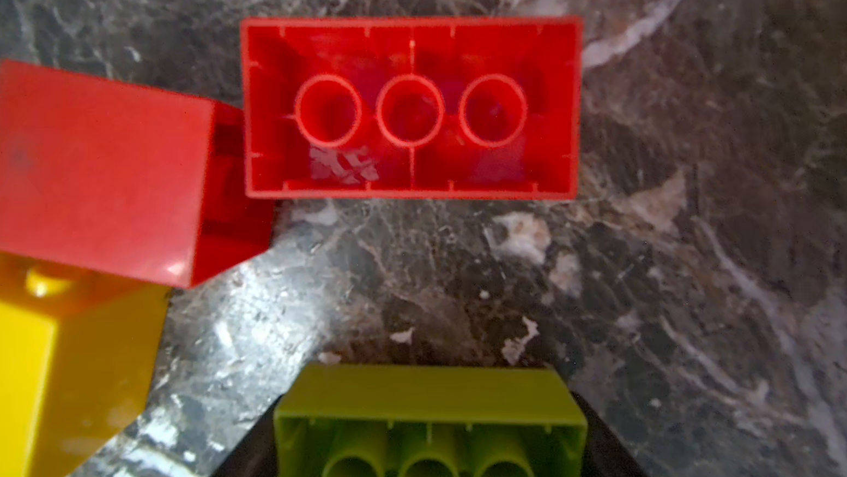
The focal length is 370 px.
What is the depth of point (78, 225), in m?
0.065
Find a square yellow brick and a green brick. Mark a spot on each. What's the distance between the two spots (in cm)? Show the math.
Square yellow brick: pixel (33, 339), depth ≈ 6.6 cm
Green brick: pixel (509, 421), depth ≈ 7.7 cm
Difference across the image ≈ 9.1 cm
Depth difference = 7.7 - 6.6 = 1.1 cm
Total distance = √(difference across the image² + depth difference²) = √(9.1² + 1.1²) = 9.2 cm
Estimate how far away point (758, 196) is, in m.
0.093
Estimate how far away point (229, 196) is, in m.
0.072
